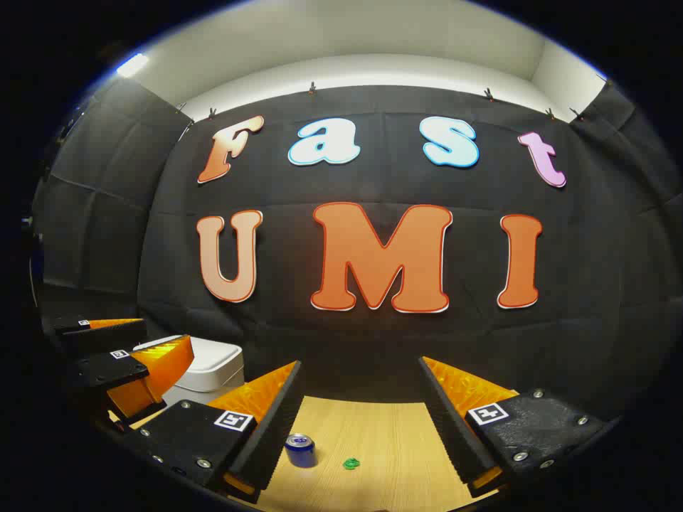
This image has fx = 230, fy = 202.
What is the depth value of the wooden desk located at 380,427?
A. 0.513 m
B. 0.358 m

A. 0.513 m

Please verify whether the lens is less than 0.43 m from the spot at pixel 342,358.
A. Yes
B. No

B. No

